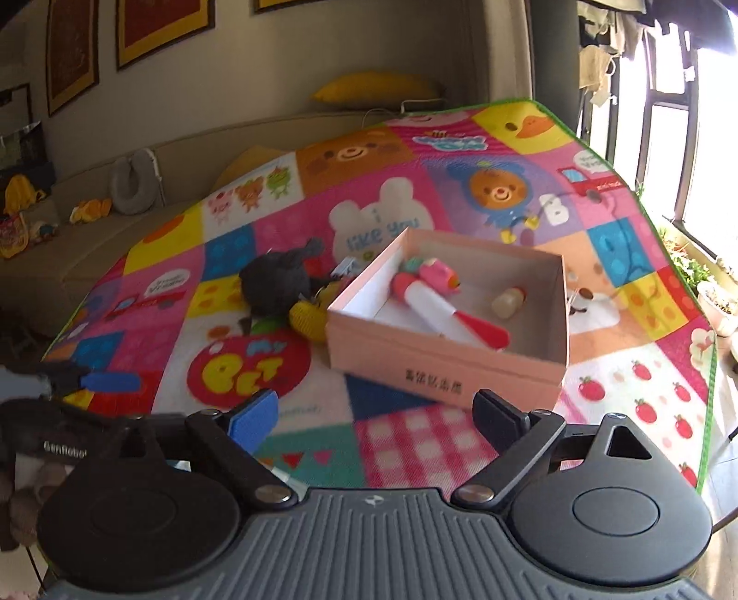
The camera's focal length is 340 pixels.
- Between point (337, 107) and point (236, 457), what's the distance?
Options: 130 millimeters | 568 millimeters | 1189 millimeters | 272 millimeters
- 1189 millimeters
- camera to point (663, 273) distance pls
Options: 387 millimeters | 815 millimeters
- 387 millimeters
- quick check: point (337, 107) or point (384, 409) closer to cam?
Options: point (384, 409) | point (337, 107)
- point (384, 409)
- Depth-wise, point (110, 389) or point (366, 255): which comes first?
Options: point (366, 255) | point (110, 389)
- point (110, 389)
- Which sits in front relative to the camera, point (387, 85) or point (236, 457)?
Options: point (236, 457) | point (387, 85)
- point (236, 457)
